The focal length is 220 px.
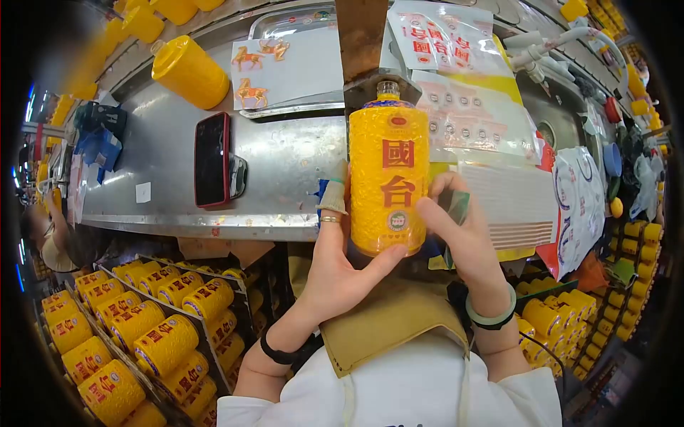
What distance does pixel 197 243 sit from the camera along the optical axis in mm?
603

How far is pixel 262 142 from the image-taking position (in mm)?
338

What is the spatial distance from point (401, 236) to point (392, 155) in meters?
0.080

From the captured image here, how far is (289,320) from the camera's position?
22.6cm

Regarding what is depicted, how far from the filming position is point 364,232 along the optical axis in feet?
0.735

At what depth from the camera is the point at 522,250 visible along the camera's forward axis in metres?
0.314

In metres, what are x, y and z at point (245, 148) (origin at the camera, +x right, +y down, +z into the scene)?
(-0.179, -0.101, 0.340)

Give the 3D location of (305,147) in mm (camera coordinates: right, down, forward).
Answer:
(-68, -93, 336)

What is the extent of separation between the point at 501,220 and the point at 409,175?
230 millimetres

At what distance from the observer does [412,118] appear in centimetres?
19.0

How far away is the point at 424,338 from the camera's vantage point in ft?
0.627

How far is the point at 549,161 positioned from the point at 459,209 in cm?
34.9

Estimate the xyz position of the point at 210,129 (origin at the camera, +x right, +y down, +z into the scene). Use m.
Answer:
(-0.254, -0.142, 0.327)

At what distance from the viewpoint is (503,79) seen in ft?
1.018

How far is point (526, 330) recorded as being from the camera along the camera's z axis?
15.04 inches

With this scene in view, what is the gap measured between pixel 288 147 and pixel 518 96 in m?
0.466
